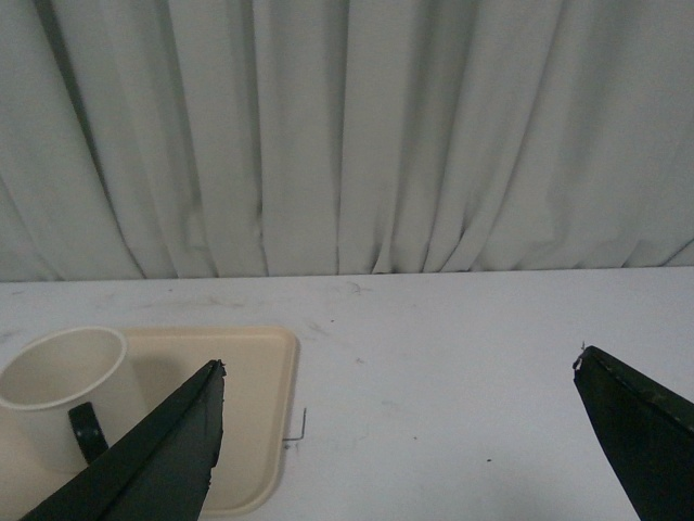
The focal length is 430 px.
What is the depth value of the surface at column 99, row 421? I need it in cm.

roughly 33.5 cm

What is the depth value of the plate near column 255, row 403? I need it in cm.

roughly 42.6 cm

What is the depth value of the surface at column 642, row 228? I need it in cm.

roughly 58.1 cm

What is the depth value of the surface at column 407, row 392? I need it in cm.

roughly 44.1 cm

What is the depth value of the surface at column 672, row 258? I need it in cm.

roughly 63.0 cm

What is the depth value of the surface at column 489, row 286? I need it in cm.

roughly 60.4 cm

